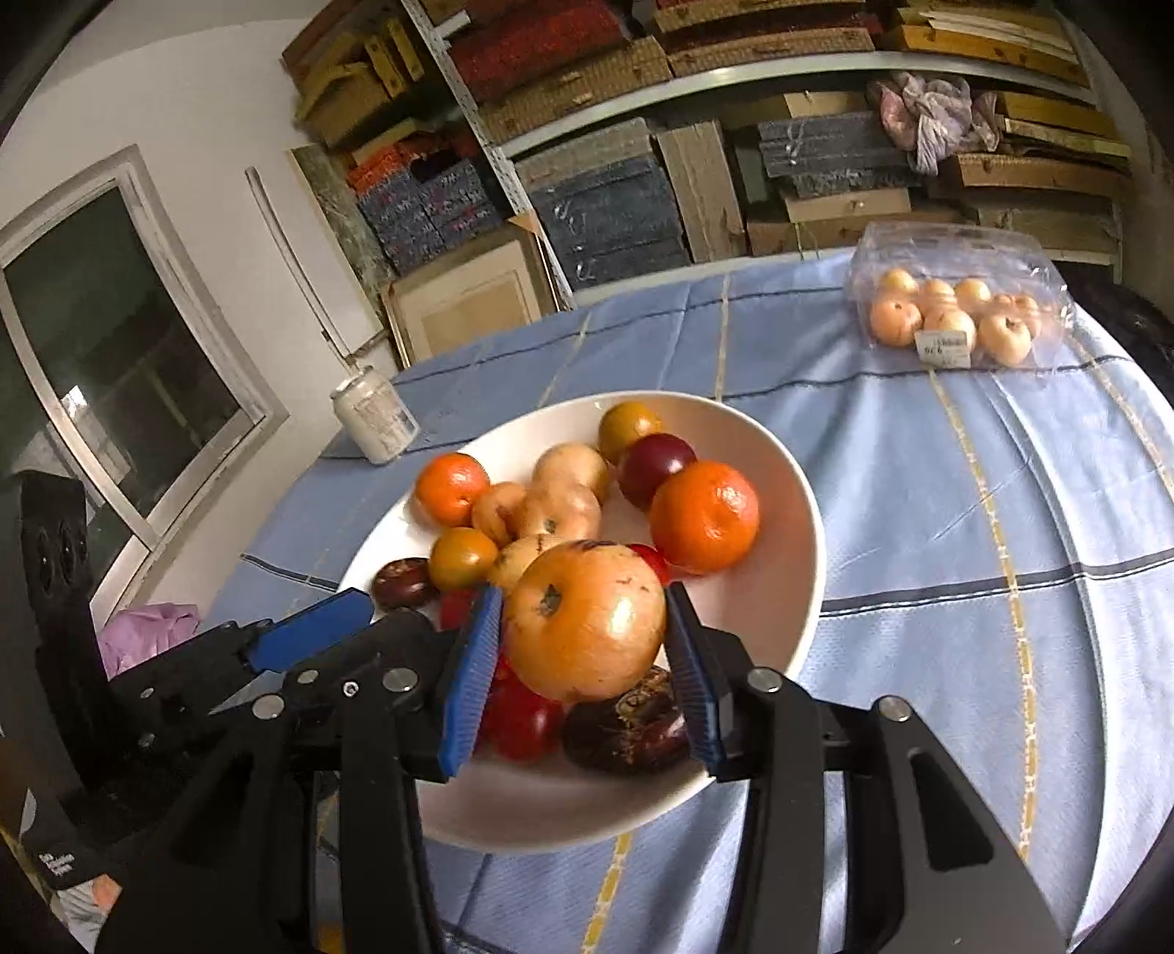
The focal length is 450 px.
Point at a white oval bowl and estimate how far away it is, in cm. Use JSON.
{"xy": [499, 806], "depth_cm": 13.2}
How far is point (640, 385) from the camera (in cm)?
34.5
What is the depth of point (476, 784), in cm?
14.6
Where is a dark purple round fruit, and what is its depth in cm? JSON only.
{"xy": [654, 459], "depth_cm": 20.9}
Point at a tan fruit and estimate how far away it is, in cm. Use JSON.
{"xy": [495, 511], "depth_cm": 23.7}
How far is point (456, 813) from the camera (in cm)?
12.6
